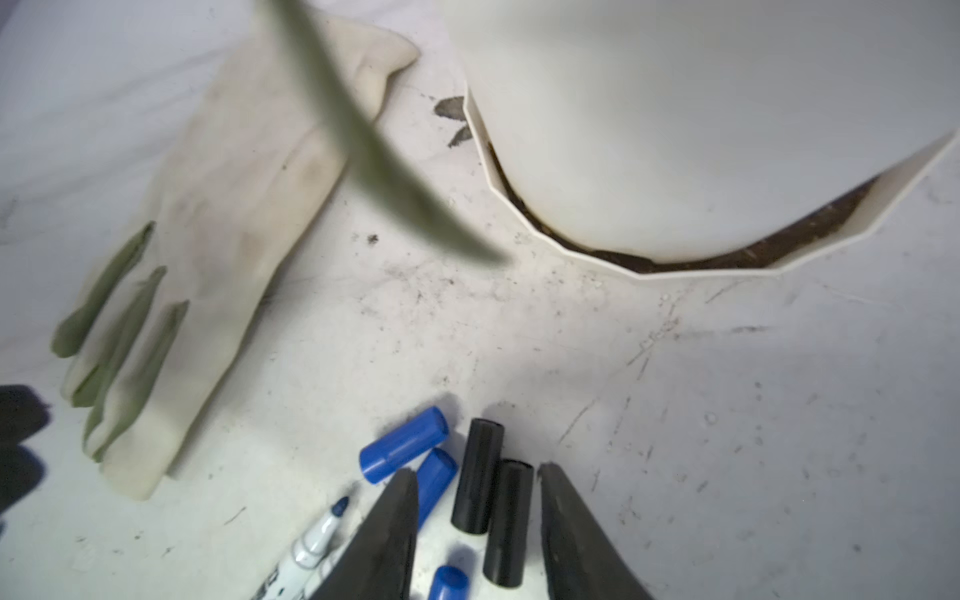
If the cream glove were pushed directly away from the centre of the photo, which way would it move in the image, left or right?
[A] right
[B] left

B

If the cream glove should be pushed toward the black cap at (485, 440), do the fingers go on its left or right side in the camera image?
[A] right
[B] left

B

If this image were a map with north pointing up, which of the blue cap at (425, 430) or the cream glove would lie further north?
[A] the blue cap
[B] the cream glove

B

